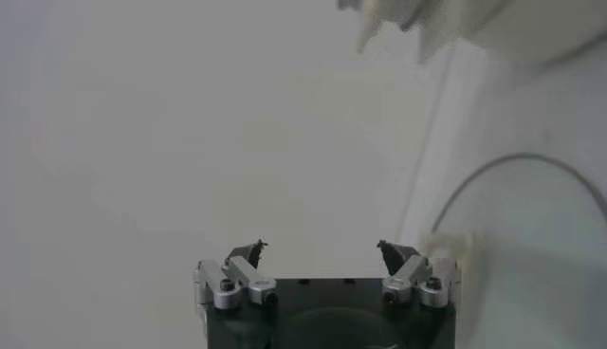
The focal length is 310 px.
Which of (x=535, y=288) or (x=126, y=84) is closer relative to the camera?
(x=535, y=288)

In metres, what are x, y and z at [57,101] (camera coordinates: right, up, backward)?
(-0.420, 0.127, -0.524)

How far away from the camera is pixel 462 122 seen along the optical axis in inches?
18.44

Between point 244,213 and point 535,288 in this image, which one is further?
point 244,213

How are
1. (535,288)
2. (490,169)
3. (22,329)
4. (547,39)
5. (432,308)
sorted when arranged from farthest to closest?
(22,329) → (490,169) → (547,39) → (535,288) → (432,308)

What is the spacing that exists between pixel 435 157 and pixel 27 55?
706mm

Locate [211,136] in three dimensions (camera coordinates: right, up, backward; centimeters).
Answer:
(-16.8, 7.1, -56.1)

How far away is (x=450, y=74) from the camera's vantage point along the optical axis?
0.57m

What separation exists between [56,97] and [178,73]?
205 millimetres

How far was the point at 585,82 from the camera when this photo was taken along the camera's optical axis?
0.26 metres

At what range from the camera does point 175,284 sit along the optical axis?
0.56 metres

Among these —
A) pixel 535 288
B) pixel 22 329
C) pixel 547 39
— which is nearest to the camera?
pixel 535 288

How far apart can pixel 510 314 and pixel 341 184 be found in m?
0.36

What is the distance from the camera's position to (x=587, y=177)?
23.4 cm

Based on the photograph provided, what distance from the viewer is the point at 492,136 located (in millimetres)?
379

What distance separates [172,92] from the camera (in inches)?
21.70

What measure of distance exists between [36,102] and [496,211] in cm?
69.9

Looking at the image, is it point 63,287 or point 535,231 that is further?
point 63,287

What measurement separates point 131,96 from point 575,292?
631 mm

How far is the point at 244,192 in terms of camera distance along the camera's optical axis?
0.58 m

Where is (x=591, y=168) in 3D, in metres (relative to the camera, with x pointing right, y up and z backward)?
(0.217, 0.006, -0.234)

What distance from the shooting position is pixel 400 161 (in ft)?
1.97

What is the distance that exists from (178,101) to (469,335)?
541mm
